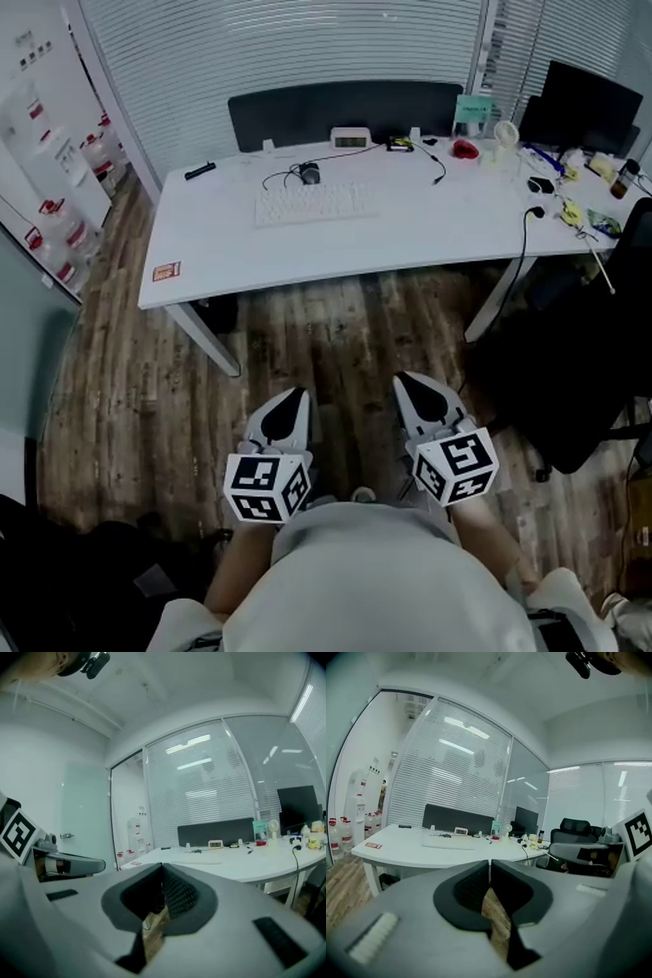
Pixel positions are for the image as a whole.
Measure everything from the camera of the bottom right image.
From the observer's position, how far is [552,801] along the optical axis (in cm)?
191.9

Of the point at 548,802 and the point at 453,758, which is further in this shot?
the point at 548,802

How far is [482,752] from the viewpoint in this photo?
3.684 feet

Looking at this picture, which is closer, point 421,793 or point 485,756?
point 421,793

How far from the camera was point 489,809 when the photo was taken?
1.25 meters

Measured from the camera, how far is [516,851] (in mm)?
831

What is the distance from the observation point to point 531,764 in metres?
1.63

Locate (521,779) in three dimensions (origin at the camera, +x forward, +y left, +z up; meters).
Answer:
(1.498, -0.535, 0.604)

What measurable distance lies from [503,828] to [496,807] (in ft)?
1.06

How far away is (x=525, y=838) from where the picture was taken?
1.41 metres

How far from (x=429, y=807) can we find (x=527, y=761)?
5.678 feet

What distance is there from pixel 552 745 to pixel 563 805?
171.6cm

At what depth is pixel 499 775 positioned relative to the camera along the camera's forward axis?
1.29m

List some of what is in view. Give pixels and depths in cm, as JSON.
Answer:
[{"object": "keyboard", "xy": [447, 842], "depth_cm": 65.1}]

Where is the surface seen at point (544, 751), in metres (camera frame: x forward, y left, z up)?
(1.833, -1.296, 1.509)

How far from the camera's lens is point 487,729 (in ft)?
3.66

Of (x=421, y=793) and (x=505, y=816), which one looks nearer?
(x=421, y=793)

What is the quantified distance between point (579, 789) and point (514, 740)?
5.346 feet
